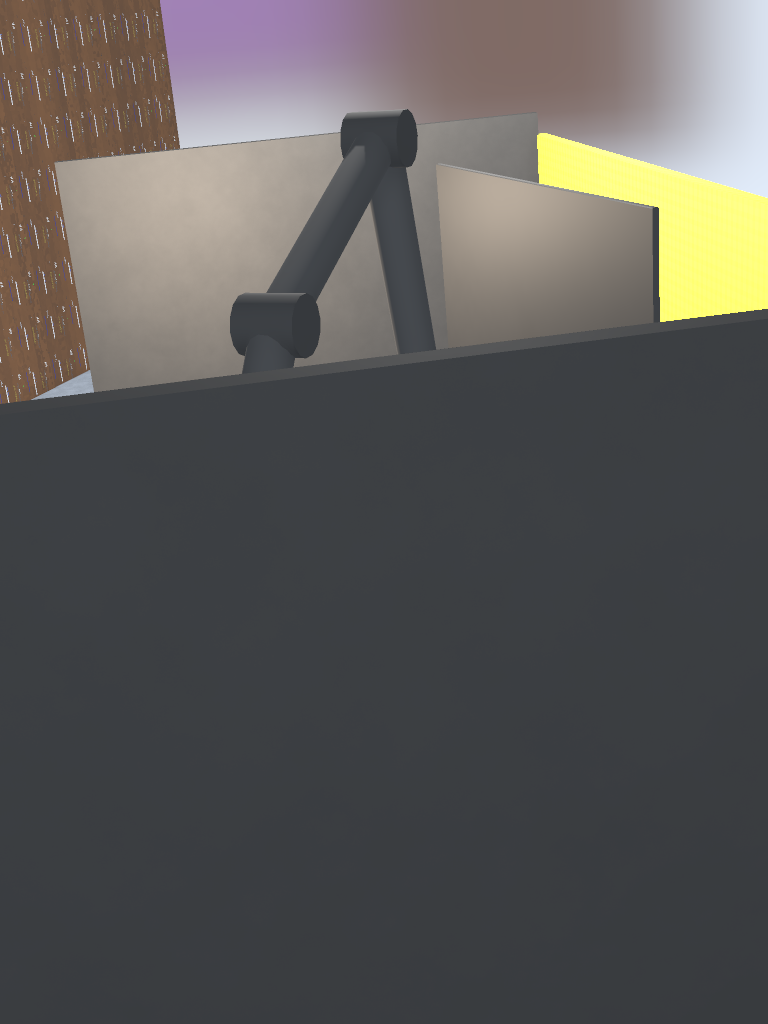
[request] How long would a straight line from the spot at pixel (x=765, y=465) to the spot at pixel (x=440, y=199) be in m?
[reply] roughly 1.25m
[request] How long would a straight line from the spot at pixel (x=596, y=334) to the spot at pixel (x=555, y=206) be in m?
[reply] roughly 0.93m
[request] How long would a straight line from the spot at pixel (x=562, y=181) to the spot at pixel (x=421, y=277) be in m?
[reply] roughly 0.81m
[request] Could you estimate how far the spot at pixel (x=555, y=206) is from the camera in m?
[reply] roughly 1.54m
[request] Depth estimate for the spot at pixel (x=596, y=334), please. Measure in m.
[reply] roughly 0.66m
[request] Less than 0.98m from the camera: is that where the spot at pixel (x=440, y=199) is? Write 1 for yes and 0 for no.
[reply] 0
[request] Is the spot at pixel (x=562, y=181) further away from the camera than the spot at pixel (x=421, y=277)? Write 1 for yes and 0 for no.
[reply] 1
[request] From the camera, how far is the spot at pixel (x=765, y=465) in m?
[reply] roughly 0.69m
